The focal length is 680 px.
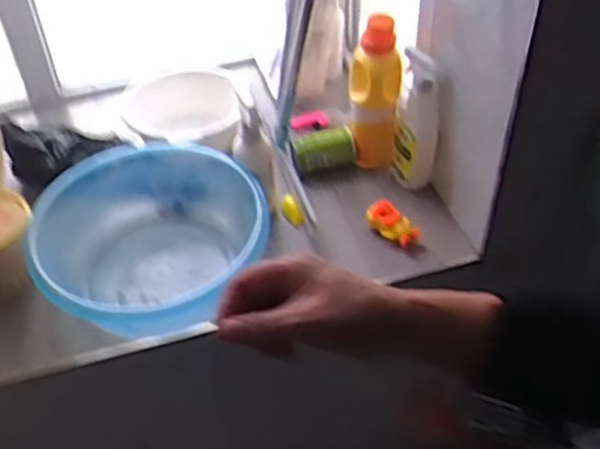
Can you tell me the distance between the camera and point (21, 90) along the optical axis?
1.47m

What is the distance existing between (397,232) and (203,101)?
0.54 metres

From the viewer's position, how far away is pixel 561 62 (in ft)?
3.72

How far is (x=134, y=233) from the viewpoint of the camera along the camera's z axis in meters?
1.20

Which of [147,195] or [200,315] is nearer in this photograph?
[200,315]

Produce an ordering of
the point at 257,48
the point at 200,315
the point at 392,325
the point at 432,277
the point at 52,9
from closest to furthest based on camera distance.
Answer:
the point at 392,325 → the point at 200,315 → the point at 432,277 → the point at 52,9 → the point at 257,48

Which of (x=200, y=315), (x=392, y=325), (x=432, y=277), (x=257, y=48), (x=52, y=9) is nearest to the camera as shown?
(x=392, y=325)

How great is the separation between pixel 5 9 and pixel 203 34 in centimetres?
42.7

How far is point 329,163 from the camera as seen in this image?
49.63 inches

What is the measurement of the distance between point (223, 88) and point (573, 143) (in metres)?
0.68

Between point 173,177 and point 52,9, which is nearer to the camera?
point 173,177

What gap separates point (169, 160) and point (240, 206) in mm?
148

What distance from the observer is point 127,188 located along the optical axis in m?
1.24

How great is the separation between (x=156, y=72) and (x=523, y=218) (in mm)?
890

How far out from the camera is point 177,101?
4.760 ft

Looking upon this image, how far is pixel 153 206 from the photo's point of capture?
123.2 cm

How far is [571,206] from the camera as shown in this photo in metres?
1.10

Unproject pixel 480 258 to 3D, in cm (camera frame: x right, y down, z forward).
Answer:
(29.3, 5.5, 113.0)

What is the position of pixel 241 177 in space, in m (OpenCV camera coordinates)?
(-0.100, -0.080, 1.152)

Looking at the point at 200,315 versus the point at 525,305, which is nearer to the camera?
the point at 525,305

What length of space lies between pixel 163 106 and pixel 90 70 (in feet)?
0.68

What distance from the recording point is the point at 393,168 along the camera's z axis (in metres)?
1.25

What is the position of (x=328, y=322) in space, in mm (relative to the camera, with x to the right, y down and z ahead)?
(19, 66, 460)
